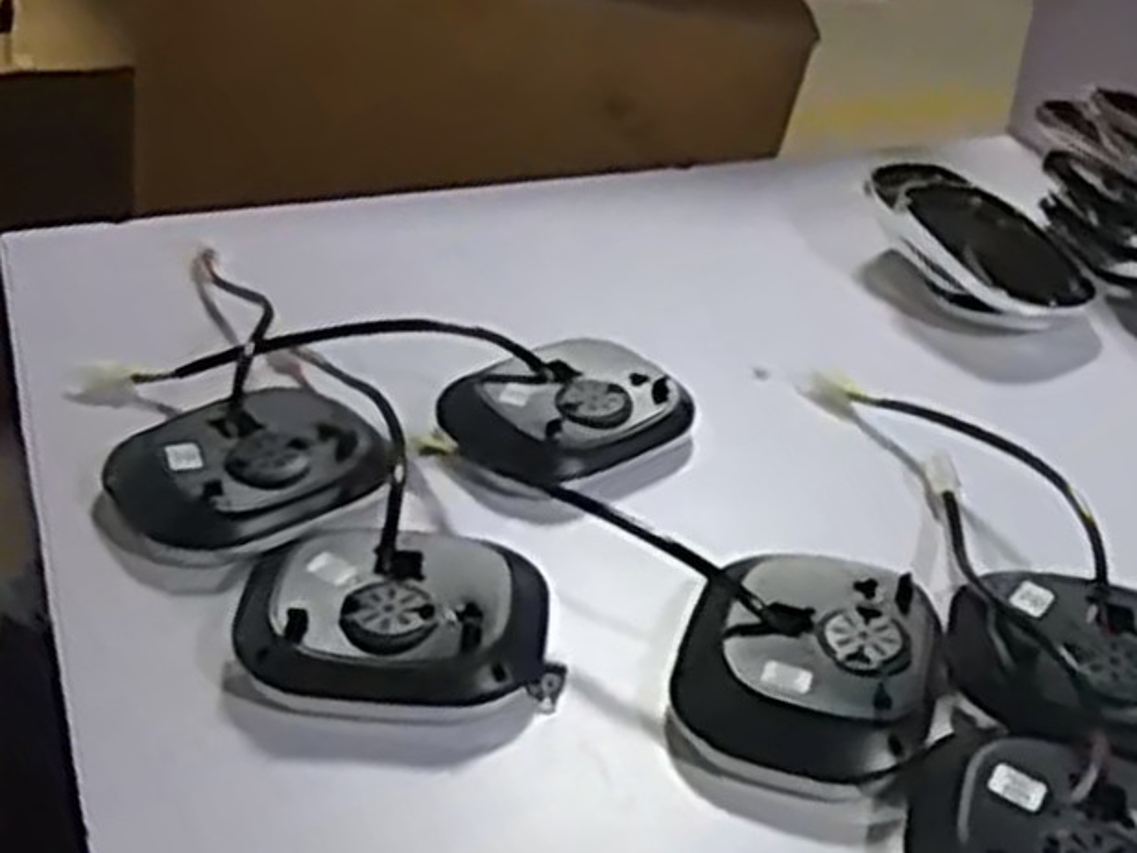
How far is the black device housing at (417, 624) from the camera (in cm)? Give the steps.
Opposite edges: (232, 655), (565, 670)
Physical size ≈ 15.5 cm
Size in pixels = √((565 − 232)² + (670 − 655)²) = 333 px
Focal length ≈ 1470 px
Distance = focal length × physical size / size in pixels = 1470 × 15.5 / 333 = 68.4 cm
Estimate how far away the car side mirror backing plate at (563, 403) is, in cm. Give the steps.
Opposite edges: (457, 455), (682, 384)
Physical size ≈ 13.5 cm
Size in pixels = √((682 − 457)² + (455 − 384)²) = 236 px
Distance = focal length × physical size / size in pixels = 1470 × 13.5 / 236 = 84.1 cm
